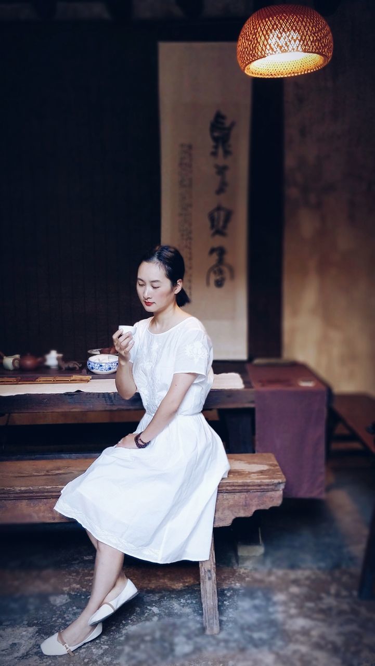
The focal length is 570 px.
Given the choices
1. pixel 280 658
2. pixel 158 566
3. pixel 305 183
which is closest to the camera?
pixel 280 658

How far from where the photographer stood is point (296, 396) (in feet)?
12.7

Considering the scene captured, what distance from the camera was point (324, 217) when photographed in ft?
24.0

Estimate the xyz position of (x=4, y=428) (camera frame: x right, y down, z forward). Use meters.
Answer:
(-1.07, 0.56, 3.33)

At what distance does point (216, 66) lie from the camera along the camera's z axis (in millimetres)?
3488

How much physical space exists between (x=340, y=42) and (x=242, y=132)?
1088 mm

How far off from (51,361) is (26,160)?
1159 millimetres

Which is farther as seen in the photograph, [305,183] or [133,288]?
[305,183]

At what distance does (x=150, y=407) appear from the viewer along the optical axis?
3.03 meters

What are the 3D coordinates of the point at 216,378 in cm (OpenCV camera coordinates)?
(18, 29, 358)

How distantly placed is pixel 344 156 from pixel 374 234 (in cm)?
163

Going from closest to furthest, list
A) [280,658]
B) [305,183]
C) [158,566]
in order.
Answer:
[280,658]
[158,566]
[305,183]

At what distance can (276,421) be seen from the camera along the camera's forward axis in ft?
12.6

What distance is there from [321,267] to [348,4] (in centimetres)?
452

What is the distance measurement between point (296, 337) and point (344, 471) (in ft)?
7.56

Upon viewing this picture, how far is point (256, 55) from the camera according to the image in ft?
9.34

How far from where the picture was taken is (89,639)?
283 cm

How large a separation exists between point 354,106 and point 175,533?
2.52 metres

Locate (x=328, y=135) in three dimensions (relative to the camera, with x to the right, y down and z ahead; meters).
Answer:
(0.83, -1.17, 3.36)

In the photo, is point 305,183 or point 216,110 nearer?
point 216,110

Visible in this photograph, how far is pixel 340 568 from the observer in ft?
13.0

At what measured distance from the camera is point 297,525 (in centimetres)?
457
